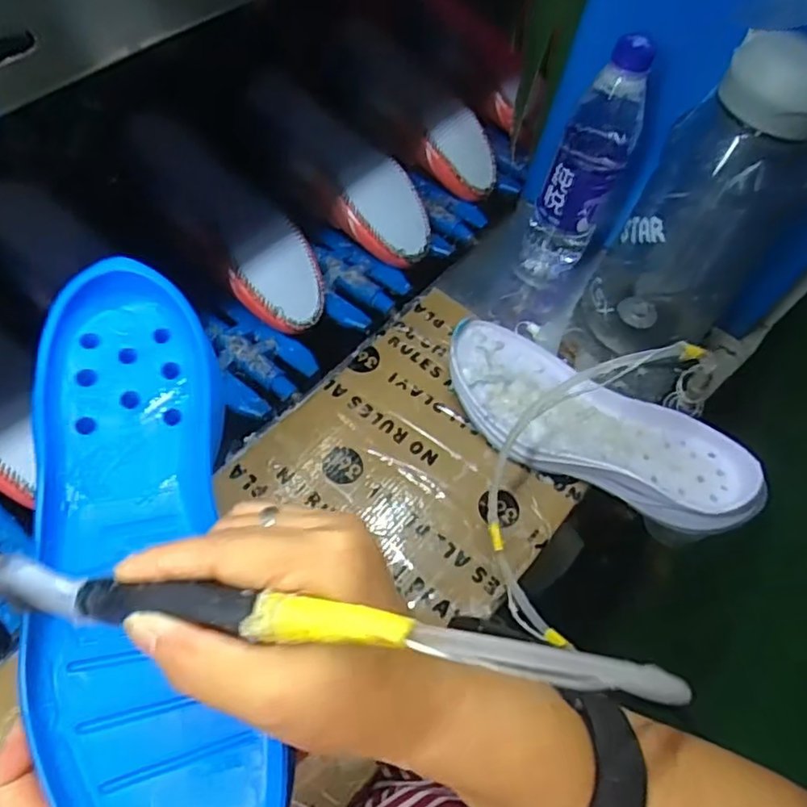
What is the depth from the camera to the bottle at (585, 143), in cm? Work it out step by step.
Edges: (643, 36), (539, 283)
Actual size across the view: about 24.6 cm
Size in the image = sqrt((643 - 539)^2 + (283 - 36)^2) = 268 px
Focal length: about 640 px
Distance = focal length * actual size / size in the image = 640 * 24.6 / 268 = 58.7 cm
